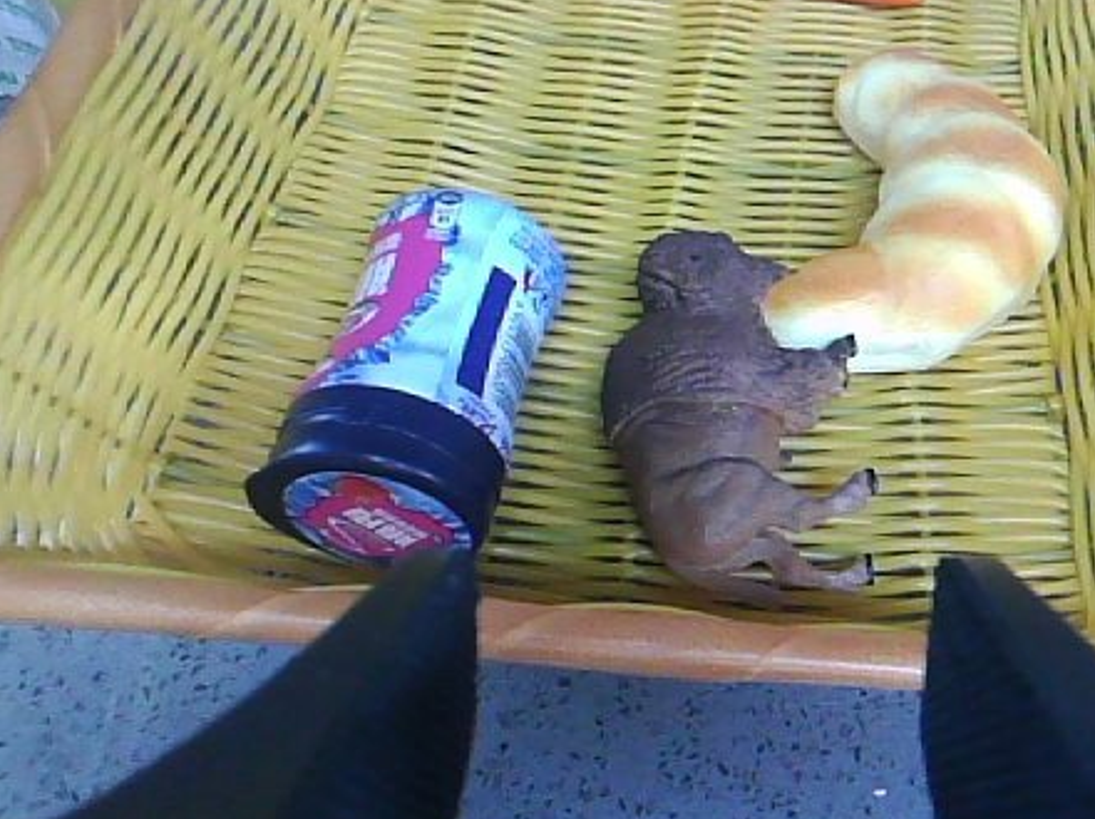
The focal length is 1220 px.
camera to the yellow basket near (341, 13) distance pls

14.8 in

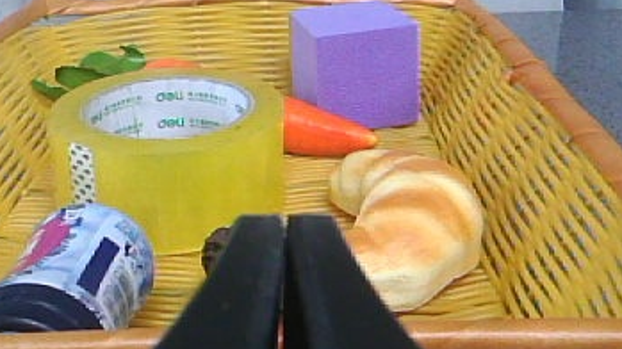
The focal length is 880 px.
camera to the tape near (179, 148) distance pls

14.4 in

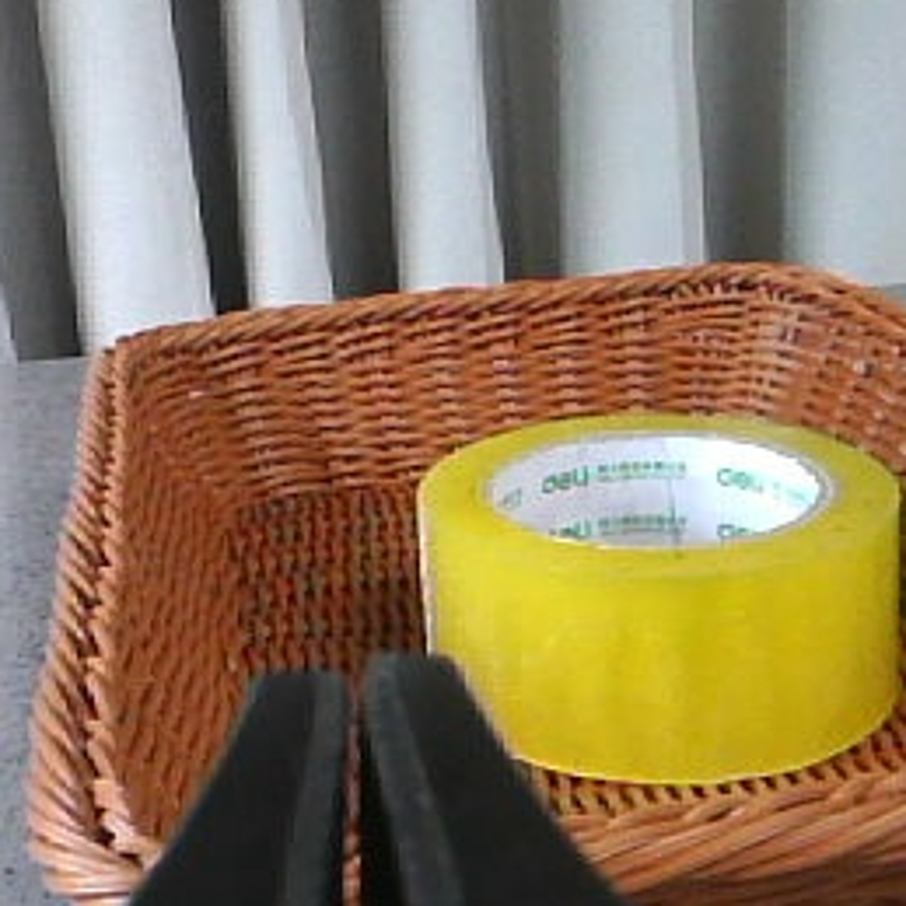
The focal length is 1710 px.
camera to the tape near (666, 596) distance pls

13.9 in

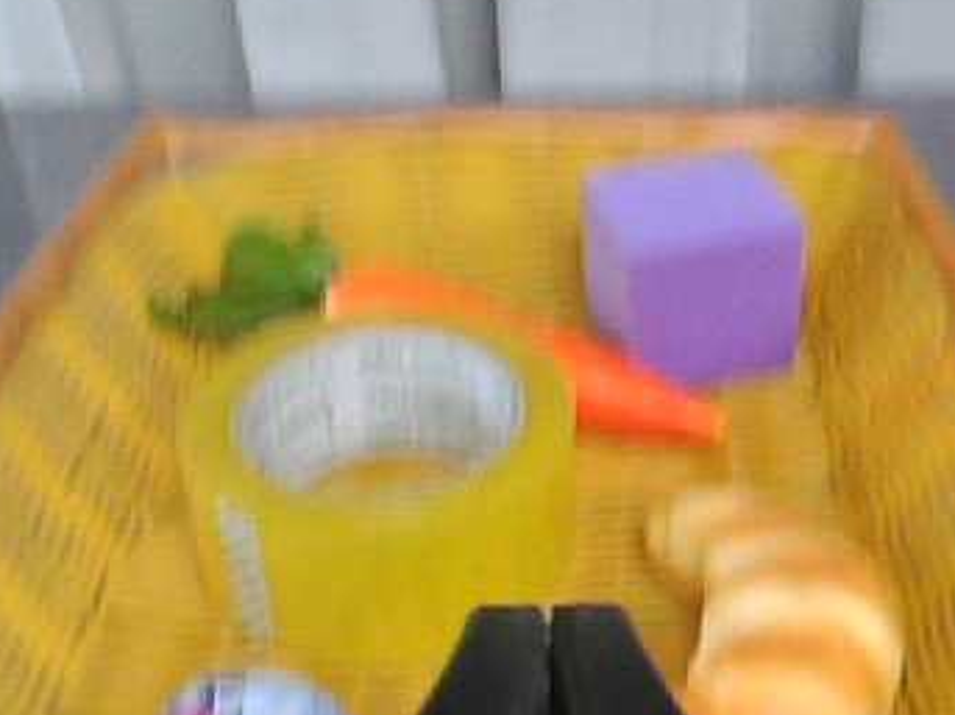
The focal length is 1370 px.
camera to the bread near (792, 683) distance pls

12.3 in

